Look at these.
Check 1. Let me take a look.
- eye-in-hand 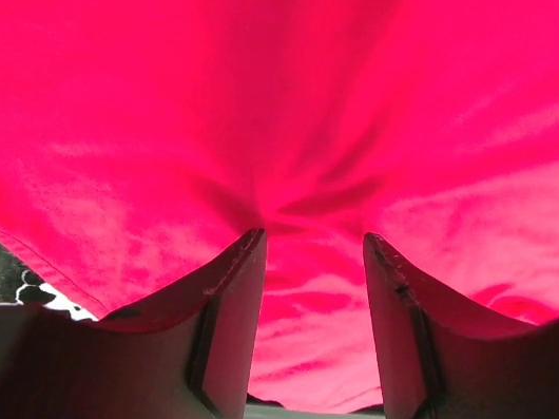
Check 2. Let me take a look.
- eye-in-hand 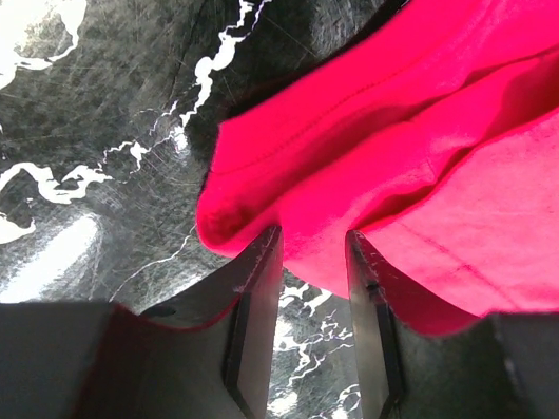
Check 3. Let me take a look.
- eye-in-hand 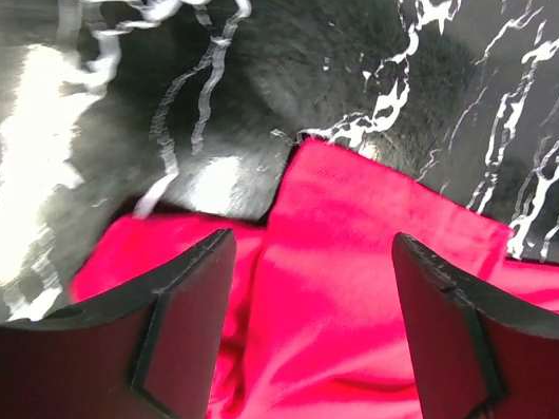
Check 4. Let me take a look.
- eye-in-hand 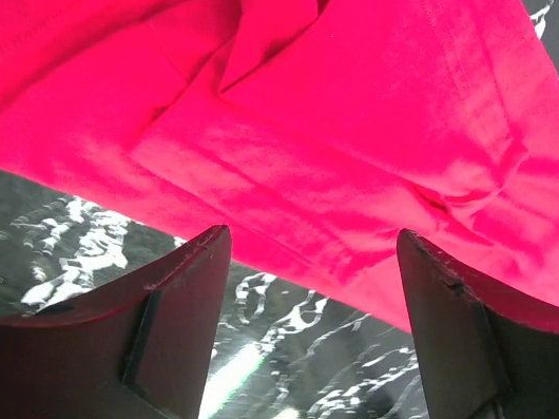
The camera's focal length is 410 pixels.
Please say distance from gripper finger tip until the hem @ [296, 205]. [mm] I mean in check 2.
It's 15 mm.

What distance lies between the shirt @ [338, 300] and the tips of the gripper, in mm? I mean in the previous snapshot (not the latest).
101 mm away.

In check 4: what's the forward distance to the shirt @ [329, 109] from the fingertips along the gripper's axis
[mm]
Around 69 mm to go.

